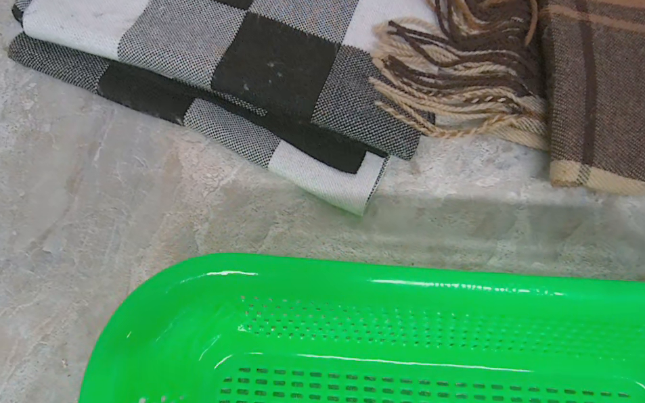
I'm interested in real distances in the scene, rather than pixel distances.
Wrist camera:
Report the point-to-point distance between pixel <451, 343> and pixel <109, 13>.
0.320 meters.
How far is pixel <75, 62> to pixel <95, 268>?
0.148 meters.
please estimate depth for pixel <509, 61>
0.343 meters.
